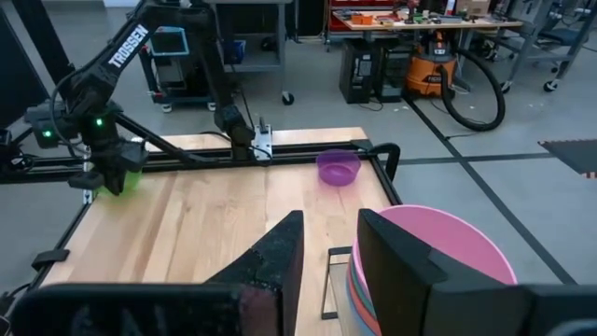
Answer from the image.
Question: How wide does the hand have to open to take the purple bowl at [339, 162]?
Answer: About 109 millimeters, judging by the image.

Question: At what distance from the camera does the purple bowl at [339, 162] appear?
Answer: 837 millimeters or so.

